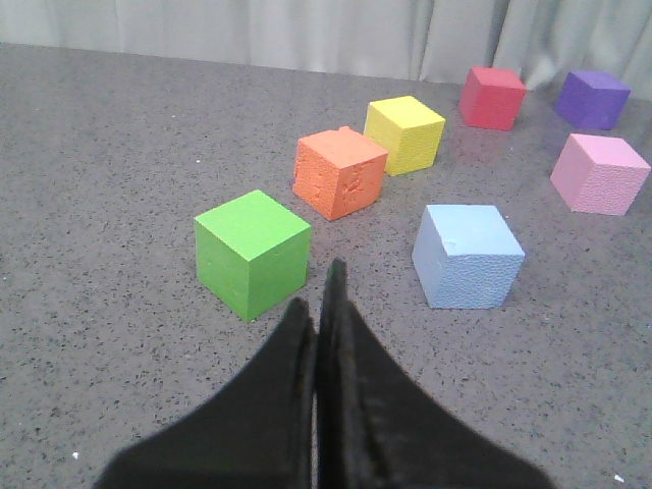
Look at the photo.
deeper object, the red cube at x=492, y=92 vs the green cube at x=252, y=245 = The red cube
the green cube at x=252, y=245 to the red cube at x=492, y=92 straight line = 43 cm
the green cube at x=252, y=245 aperture needed = 9 cm
the red cube at x=492, y=92 - width = 8 cm
